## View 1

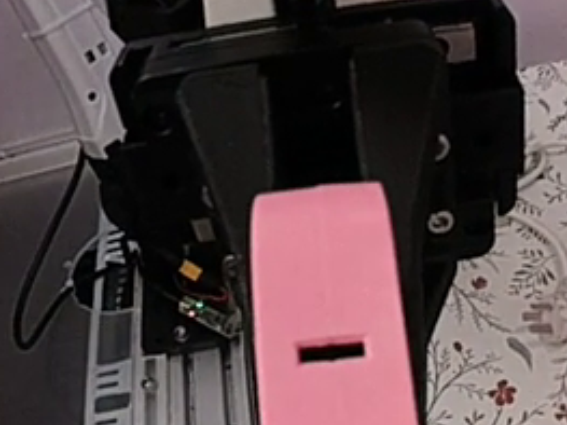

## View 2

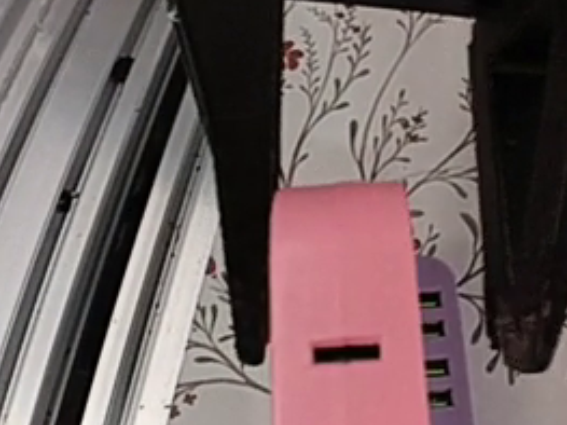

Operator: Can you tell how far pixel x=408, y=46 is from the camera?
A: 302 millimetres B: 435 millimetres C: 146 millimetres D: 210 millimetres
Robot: A
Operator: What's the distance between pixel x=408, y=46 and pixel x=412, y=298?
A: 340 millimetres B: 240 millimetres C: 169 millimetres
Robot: B
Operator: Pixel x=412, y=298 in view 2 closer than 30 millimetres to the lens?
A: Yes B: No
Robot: B
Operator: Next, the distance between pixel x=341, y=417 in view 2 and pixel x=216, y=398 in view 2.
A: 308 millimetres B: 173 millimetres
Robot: B
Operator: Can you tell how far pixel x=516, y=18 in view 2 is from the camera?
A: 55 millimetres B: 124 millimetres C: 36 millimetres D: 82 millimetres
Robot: B
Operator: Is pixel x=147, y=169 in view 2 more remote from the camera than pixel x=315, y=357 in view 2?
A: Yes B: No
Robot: A
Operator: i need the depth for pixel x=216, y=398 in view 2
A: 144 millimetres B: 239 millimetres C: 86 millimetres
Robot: B
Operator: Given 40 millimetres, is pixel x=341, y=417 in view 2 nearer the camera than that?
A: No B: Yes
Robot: A
